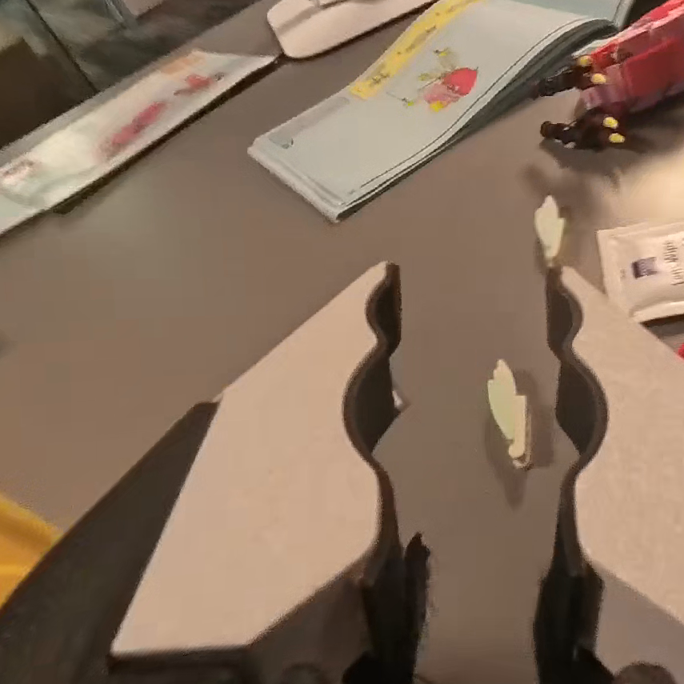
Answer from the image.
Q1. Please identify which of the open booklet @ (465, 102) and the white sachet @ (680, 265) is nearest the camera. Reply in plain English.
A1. Between the open booklet @ (465, 102) and the white sachet @ (680, 265), the one closer to the camera is the white sachet.

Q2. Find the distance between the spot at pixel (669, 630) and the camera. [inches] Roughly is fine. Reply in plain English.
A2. The spot at pixel (669, 630) lies at roughly 2 in from the camera.

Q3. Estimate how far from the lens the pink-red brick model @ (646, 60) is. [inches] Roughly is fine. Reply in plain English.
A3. Judging by eye, the pink-red brick model @ (646, 60) is 10 in from the camera.

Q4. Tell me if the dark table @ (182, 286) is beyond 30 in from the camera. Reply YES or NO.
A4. NO

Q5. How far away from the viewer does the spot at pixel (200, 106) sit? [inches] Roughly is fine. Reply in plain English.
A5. The distance between the lens and the spot at pixel (200, 106) is 19 in.

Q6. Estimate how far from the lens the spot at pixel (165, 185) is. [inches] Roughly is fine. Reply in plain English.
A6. Looking through the camera, the spot at pixel (165, 185) is about 17 in away.

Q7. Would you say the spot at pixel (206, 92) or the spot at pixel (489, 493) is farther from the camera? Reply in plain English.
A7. Between the spot at pixel (206, 92) and the spot at pixel (489, 493), the one lying at greater depth is the spot at pixel (206, 92).

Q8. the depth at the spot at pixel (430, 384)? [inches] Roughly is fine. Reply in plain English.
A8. In camera coordinates, the spot at pixel (430, 384) has a depth of 9 in.

